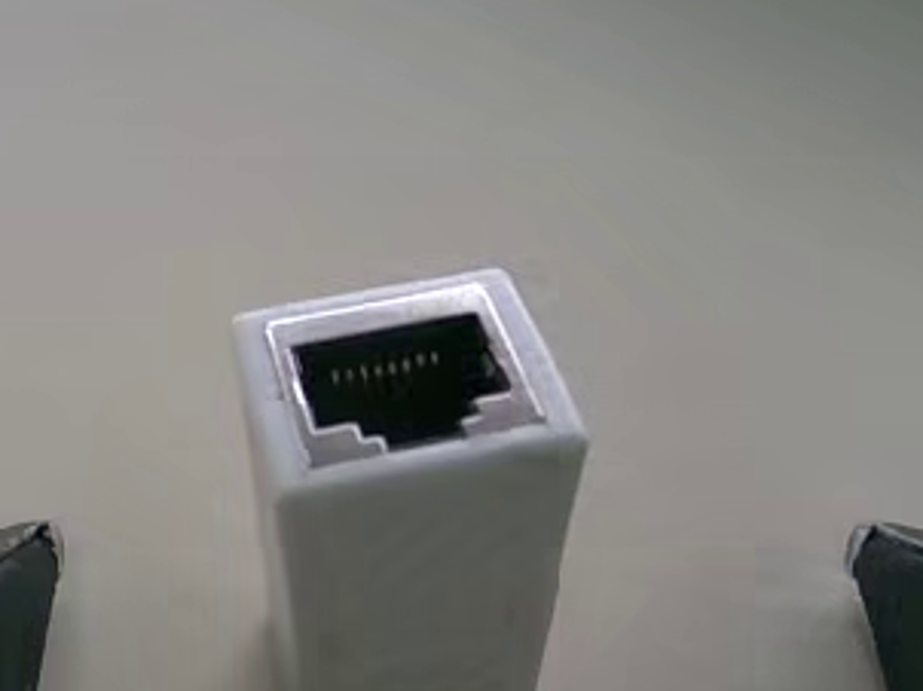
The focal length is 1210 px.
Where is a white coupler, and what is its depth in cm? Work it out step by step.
Pixel: (411, 502)
Edge pixels: (264, 533), (576, 490)
Size in the image = sqrt((576 - 264)**2 + (533 - 490)**2) = 315 px
True size ~ 2.1 cm
Depth = focal length * true size / size in the image = 1210 * 2.1 / 315 = 8.1 cm
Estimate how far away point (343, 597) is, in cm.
8.3
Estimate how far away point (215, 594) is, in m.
0.11
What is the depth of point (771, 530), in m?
0.11
